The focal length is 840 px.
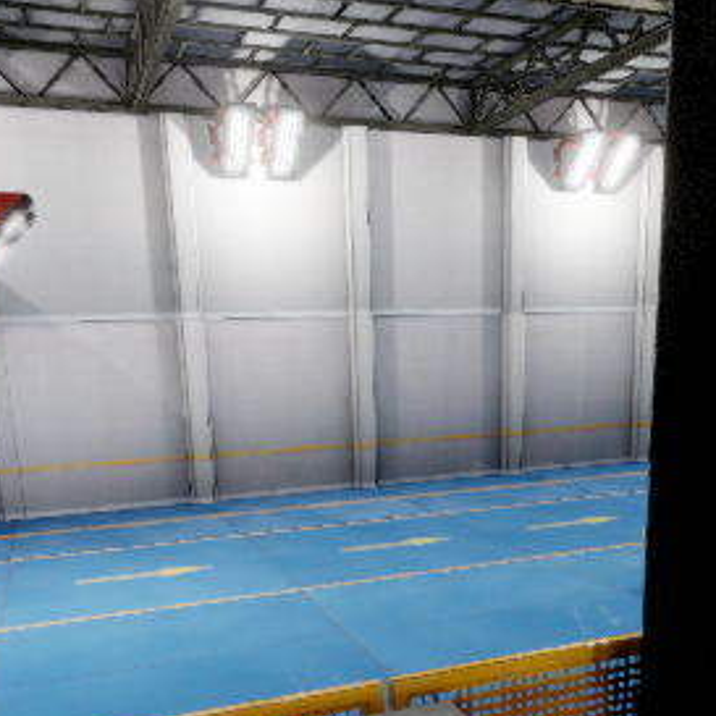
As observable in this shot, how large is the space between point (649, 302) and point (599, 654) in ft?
67.6

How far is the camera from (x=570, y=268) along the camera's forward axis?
2203cm

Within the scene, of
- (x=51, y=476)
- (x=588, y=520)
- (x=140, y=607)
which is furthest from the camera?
(x=51, y=476)

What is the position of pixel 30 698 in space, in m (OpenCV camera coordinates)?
(-3.36, 3.49, 8.16)

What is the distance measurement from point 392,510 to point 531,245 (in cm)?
810

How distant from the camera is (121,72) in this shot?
18502mm

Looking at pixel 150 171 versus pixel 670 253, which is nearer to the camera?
pixel 670 253

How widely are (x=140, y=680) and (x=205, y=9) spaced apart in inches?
483

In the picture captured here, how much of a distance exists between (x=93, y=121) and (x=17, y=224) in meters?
8.83

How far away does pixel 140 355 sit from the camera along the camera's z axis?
18.5m

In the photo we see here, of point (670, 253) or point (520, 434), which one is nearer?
point (670, 253)

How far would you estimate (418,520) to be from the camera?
16.1m

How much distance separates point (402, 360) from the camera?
20504 mm

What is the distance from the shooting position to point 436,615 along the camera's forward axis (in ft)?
34.0

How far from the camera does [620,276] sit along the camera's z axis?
22539 millimetres

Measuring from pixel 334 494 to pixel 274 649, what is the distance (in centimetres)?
997

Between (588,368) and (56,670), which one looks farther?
(588,368)

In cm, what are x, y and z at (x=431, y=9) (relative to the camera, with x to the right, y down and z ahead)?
(135, -590, 1655)

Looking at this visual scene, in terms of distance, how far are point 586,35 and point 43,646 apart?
14080 millimetres

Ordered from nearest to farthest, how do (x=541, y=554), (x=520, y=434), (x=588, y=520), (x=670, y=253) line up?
(x=670, y=253), (x=541, y=554), (x=588, y=520), (x=520, y=434)

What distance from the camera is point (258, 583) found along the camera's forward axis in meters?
12.1

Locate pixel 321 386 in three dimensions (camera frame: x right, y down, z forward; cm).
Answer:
(-82, 81, 1982)

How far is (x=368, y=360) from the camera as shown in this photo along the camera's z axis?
20.0 metres
